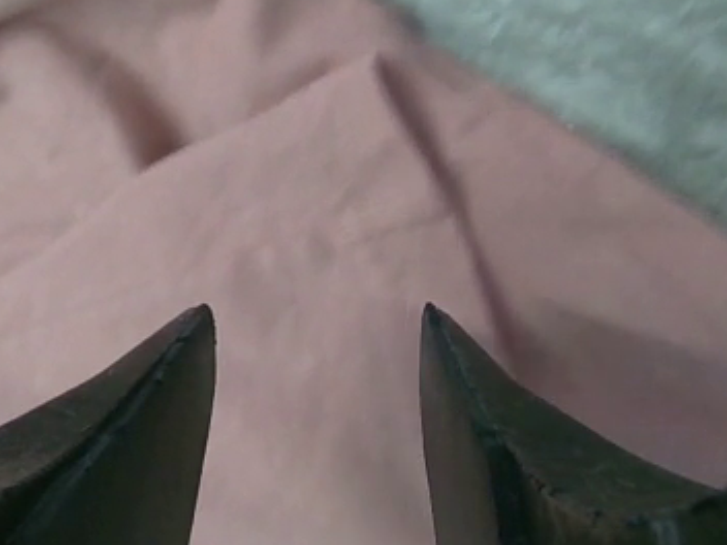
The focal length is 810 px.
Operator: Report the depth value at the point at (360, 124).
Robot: Estimated at 19 centimetres.
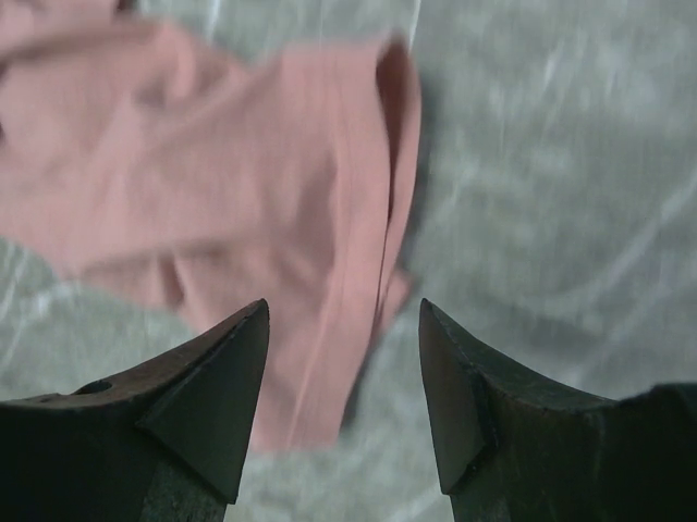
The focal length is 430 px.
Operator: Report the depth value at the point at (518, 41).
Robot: Estimated at 19 centimetres.
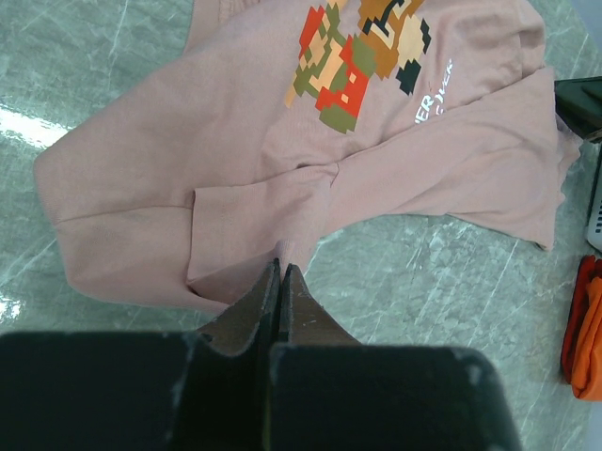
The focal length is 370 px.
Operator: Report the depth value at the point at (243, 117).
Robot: Estimated at 24 centimetres.
